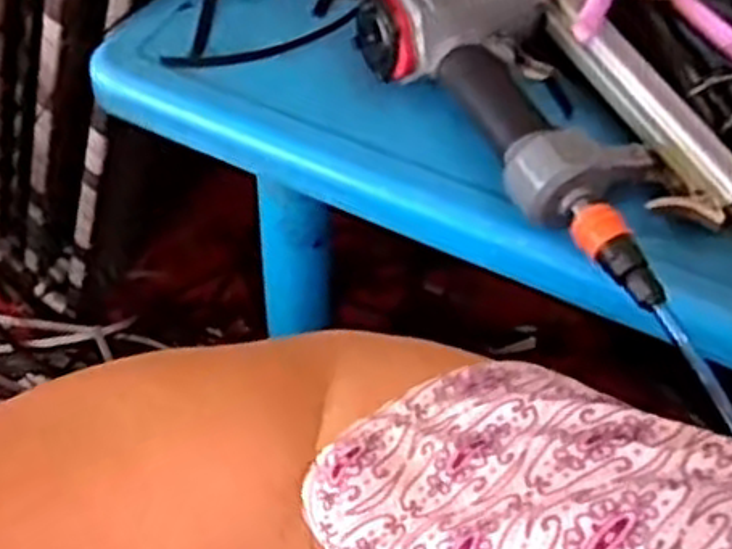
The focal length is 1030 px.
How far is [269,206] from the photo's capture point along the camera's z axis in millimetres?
819

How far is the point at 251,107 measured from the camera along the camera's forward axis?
687 mm

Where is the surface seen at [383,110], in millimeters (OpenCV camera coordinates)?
(11, -105, 672)

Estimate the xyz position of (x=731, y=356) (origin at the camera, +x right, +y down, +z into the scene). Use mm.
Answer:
(203, 46, 584)

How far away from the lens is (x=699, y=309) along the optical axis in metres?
0.593

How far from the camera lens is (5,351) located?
112.2 centimetres

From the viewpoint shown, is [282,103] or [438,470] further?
[282,103]

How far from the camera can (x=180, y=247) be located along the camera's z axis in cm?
126.8

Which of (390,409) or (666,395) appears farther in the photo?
(666,395)

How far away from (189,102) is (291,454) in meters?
0.443

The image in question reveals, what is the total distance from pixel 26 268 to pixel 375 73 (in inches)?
25.07

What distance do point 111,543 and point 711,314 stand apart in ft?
1.367

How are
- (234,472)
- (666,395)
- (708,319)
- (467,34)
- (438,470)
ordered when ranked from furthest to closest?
(666,395) → (467,34) → (708,319) → (234,472) → (438,470)

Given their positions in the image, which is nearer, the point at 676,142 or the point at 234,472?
the point at 234,472

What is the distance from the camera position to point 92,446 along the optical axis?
0.885 ft

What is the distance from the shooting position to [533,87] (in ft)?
2.258

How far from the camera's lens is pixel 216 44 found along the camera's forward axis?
0.737 metres

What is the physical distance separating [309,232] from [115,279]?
0.399m

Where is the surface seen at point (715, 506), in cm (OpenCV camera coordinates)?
(7.1, 4.7, 21.2)

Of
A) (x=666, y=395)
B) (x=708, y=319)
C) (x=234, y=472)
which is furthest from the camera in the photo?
(x=666, y=395)

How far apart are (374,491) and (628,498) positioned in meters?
0.068

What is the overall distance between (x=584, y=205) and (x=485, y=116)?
0.285 feet

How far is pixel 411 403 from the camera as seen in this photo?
0.281 meters
